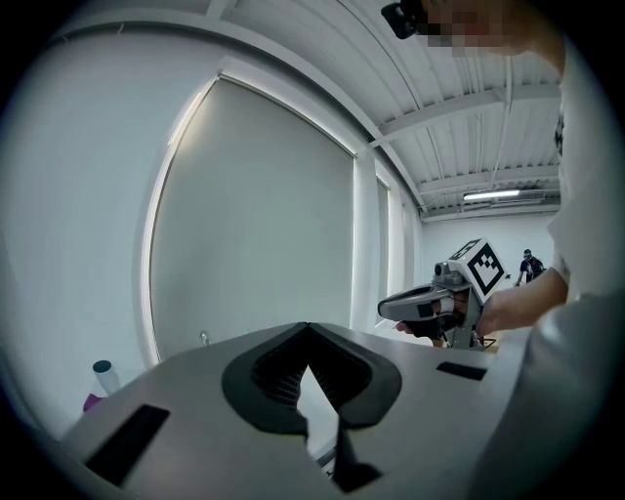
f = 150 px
Comparing the spot at [413, 171] with the spot at [261, 126], the nearer to the camera is the spot at [261, 126].
Between the spot at [429, 152] and the spot at [261, 126], the distance is 2.3 meters.
The spot at [369, 201] lies at roughly 1.4 meters from the camera.
Seen from the camera, the spot at [429, 152] lies at a depth of 1.6 meters.
In the real scene, the spot at [184, 299] and the spot at [369, 201] are separated by 1.6 meters, point to point.
Of the pair the spot at [323, 253] and the spot at [354, 270], the one farther out is the spot at [354, 270].
